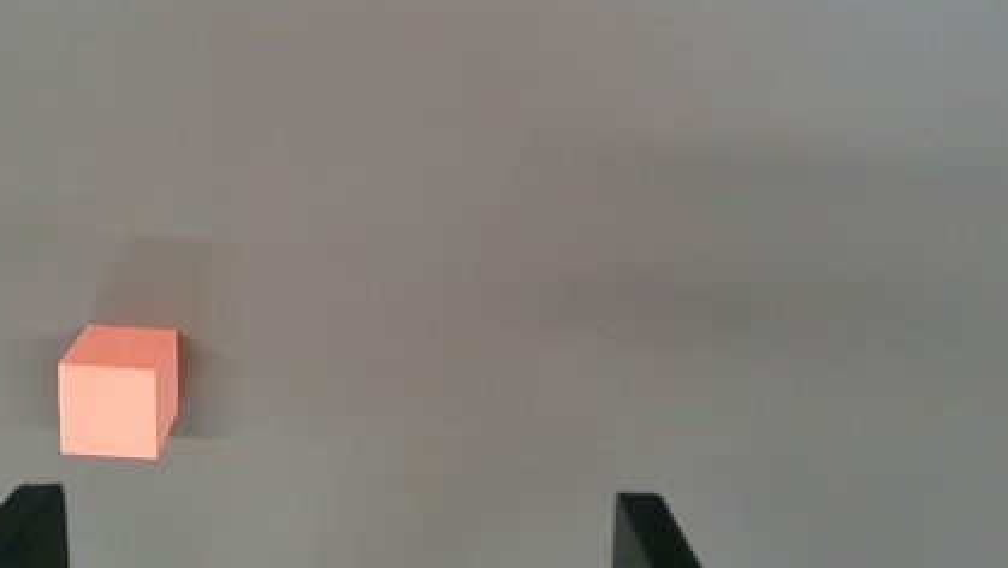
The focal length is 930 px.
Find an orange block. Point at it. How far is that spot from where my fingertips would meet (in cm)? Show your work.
Where the fingertips would meet: at (349, 508), depth: about 16.4 cm
Orange block: at (119, 371), depth: about 57.0 cm
Forward = object depth - fingertip depth = 57.0 - 16.4 = 40.6 cm
Right of the fingertips: about -16.8 cm
Down from the fingertips: about 6.4 cm
Straight-line distance = sqrt(forward^2 + right^2 + down^2) = sqrt(40.6^2 + (-16.8)^2 + 6.4^2) = 44.4 cm
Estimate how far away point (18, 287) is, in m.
0.614
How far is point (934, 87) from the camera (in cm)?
58.9
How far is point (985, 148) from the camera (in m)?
0.601
